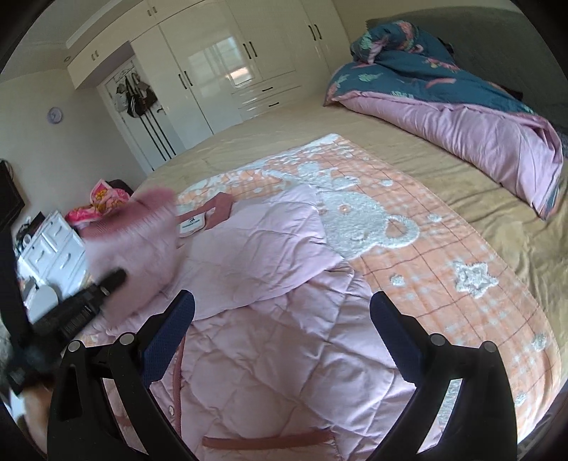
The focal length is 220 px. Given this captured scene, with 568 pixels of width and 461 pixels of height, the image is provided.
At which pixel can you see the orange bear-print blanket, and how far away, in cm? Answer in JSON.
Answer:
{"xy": [443, 269], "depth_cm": 22.1}

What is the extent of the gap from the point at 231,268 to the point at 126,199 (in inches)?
87.37

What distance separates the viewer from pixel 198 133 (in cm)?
227.7

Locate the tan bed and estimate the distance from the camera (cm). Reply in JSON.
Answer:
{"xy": [373, 131], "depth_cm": 62.0}

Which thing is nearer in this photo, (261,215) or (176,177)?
(261,215)

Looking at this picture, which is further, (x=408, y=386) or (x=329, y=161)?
(x=329, y=161)

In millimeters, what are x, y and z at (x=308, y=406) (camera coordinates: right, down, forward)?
(23, 157, 150)

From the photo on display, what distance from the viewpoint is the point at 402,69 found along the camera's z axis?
622 millimetres

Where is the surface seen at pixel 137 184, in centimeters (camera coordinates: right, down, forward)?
(-214.4, -71.9, 264.1)

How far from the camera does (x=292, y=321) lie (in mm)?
232

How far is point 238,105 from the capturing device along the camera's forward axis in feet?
7.125

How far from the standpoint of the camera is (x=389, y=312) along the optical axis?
0.274ft

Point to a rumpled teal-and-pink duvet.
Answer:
(461, 117)

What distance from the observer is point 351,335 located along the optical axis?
0.612 ft

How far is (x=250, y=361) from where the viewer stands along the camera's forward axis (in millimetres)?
211

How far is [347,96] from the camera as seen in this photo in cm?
77.6

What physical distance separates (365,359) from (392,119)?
70.1 cm

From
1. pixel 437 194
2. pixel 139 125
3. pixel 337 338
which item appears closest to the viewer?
pixel 337 338

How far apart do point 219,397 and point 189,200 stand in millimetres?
598

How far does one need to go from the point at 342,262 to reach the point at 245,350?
163mm
